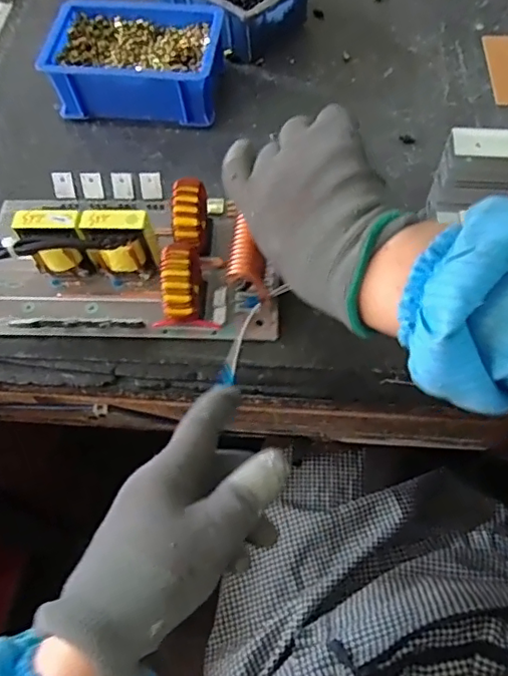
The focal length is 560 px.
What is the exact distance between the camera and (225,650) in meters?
0.452

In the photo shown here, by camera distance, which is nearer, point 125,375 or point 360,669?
point 360,669

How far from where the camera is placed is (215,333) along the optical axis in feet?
1.314

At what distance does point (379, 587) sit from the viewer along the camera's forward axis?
17.08 inches

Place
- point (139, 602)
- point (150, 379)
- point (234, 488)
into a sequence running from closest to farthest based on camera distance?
point (139, 602), point (234, 488), point (150, 379)

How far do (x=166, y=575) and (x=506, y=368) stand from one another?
18.1 cm

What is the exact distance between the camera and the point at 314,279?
1.028 feet

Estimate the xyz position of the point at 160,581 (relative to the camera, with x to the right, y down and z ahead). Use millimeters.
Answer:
(-42, 109, 257)

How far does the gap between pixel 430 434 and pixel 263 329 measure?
0.547ft

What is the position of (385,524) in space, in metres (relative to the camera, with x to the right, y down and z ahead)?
(0.113, 0.160, 0.484)

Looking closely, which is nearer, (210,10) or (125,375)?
(125,375)

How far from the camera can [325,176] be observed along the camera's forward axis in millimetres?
312

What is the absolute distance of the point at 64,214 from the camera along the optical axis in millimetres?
392

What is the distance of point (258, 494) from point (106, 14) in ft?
1.549

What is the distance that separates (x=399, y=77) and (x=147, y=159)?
0.256 metres

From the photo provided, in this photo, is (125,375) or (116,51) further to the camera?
(116,51)

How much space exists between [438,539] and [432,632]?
160 millimetres

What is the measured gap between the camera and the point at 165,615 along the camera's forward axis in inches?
10.07

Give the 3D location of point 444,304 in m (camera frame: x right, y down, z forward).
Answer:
(0.084, -0.015, 0.247)

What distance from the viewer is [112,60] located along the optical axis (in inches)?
19.98

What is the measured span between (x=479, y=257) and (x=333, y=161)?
0.109m

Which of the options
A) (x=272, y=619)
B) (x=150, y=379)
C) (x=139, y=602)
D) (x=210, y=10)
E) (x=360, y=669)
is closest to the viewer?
(x=139, y=602)

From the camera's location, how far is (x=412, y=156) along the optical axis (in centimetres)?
48.2
